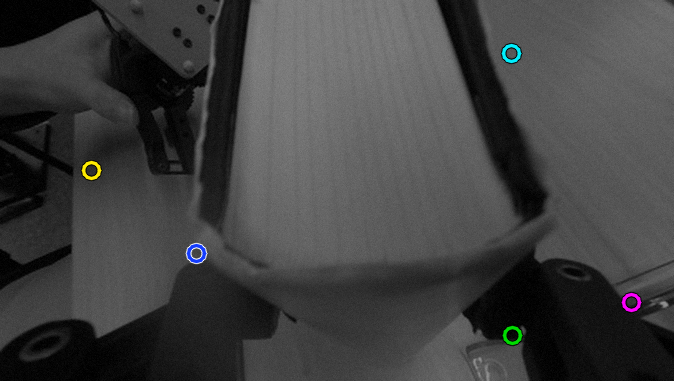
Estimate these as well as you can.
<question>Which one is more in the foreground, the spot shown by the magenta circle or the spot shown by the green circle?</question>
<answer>the spot shown by the green circle</answer>
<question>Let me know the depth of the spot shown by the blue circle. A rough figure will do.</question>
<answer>263 millimeters</answer>
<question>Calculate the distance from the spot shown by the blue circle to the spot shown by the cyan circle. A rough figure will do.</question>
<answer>334 millimeters</answer>
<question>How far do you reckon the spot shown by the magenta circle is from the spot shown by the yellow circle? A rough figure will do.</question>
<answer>433 millimeters</answer>
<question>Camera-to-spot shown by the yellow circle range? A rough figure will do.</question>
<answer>315 millimeters</answer>
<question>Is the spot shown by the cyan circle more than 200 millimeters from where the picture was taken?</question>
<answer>yes</answer>
